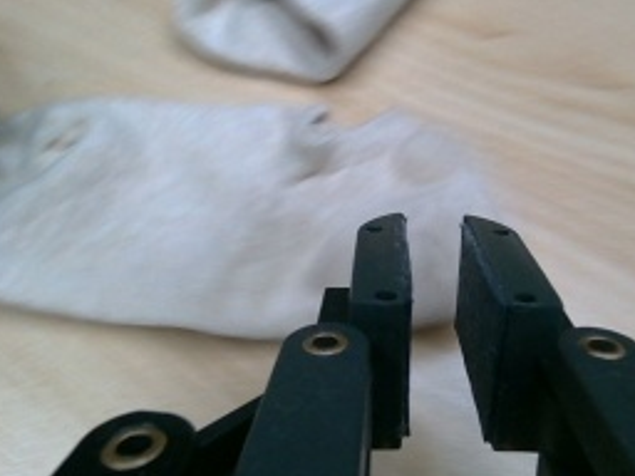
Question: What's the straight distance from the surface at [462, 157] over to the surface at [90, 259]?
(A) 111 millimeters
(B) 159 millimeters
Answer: (A) 111 millimeters

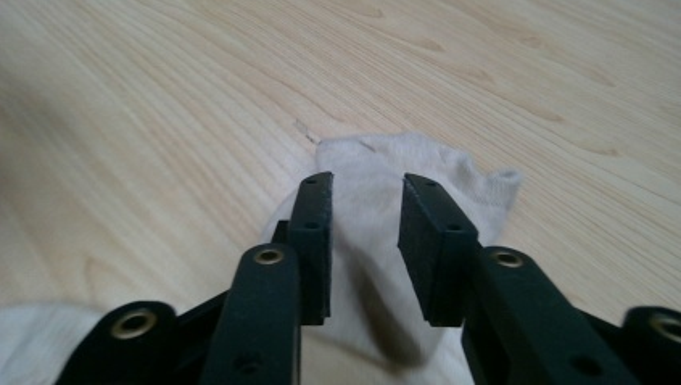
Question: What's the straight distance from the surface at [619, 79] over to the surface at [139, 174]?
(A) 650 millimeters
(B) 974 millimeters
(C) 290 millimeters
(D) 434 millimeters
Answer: (C) 290 millimeters

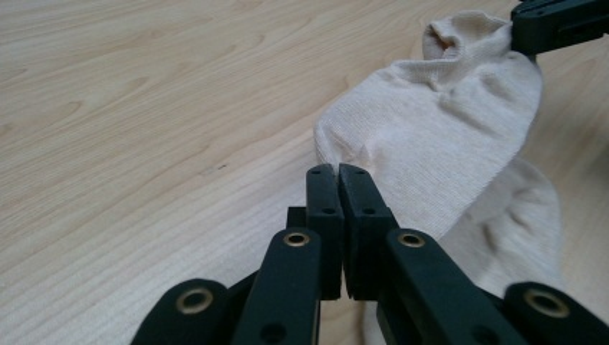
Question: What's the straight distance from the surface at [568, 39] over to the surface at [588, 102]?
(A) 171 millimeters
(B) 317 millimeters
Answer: (A) 171 millimeters

